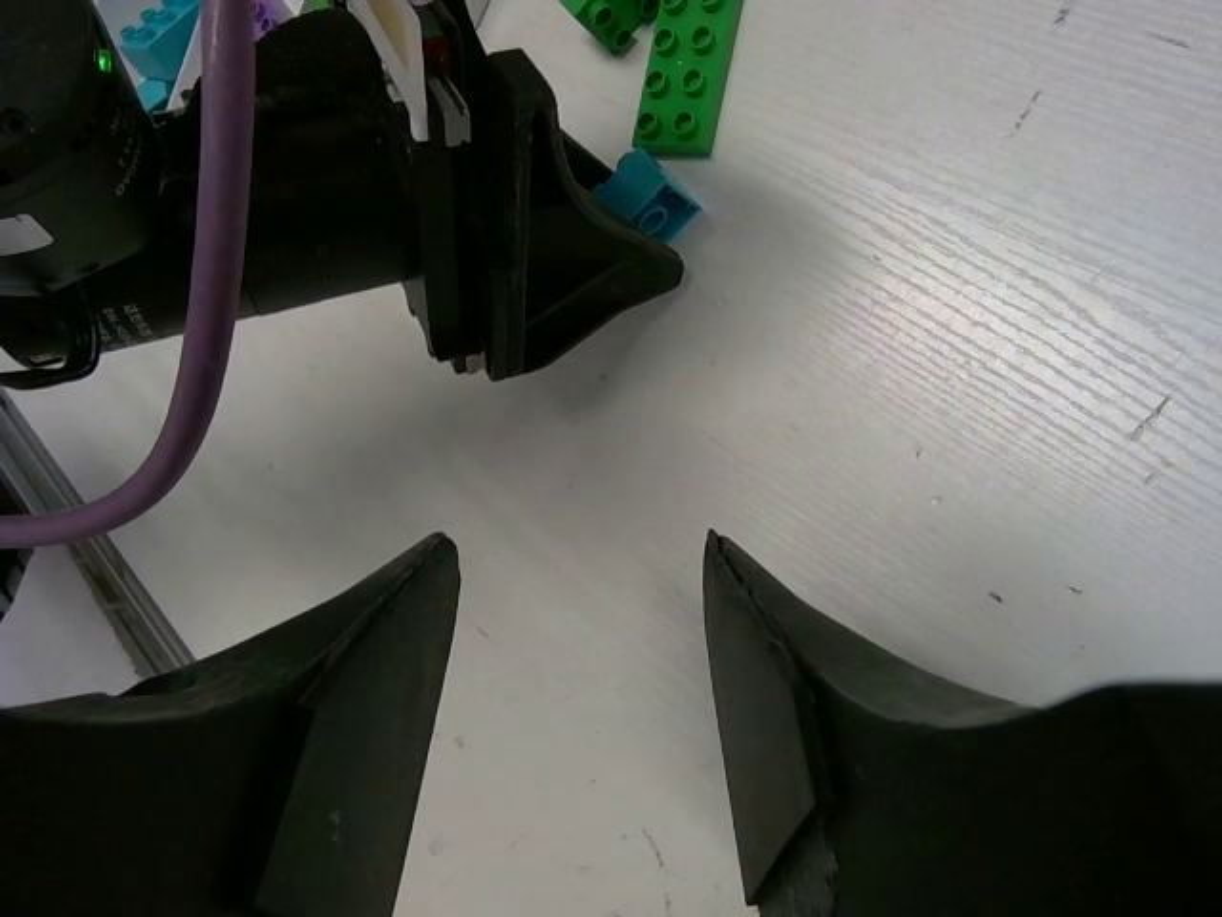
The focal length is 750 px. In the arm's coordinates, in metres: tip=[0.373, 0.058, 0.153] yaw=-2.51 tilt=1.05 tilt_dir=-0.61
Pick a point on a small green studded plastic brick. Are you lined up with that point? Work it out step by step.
Small green studded plastic brick: pixel (684, 52)
Spot straight below the gripper: (781, 542)
Offset right in the picture ≈ -0.031 m
Offset up in the picture ≈ 0.188 m
Picture right, in the arm's axes = (cos(yaw), sin(yaw)) = (cos(-2.51), sin(-2.51)) = (-0.807, -0.590)
Picture up, in the arm's axes = (-sin(yaw), cos(yaw)) = (0.590, -0.807)
Move = offset right × picture right + offset up × picture up = -0.031 × (-0.807, -0.590) + 0.188 × (0.590, -0.807) = (0.136, -0.133) m
New position = tip + move = (0.373, 0.058) + (0.136, -0.133) = (0.509, -0.075) m
Distance to move = √(0.136² + (-0.133)²) = 0.190 m
Lined up (within 0.02 m)? 0.190 ≥ 0.02, so no
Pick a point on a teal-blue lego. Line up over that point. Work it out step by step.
Teal-blue lego: pixel (642, 191)
Spot straight below the gripper: (781, 542)
Offset right in the picture ≈ -0.041 m
Offset up in the picture ≈ 0.128 m
Picture right, in the arm's axes = (cos(yaw), sin(yaw)) = (cos(-2.51), sin(-2.51)) = (-0.807, -0.590)
Picture up, in the arm's axes = (-sin(yaw), cos(yaw)) = (0.590, -0.807)
Move = offset right × picture right + offset up × picture up = -0.041 × (-0.807, -0.590) + 0.128 × (0.590, -0.807) = (0.109, -0.079) m
New position = tip + move = (0.373, 0.058) + (0.109, -0.079) = (0.482, -0.021) m
Distance to move = √(0.109² + (-0.079)²) = 0.135 m
Already lined up (within 0.02 m)? 0.135 ≥ 0.02, so no
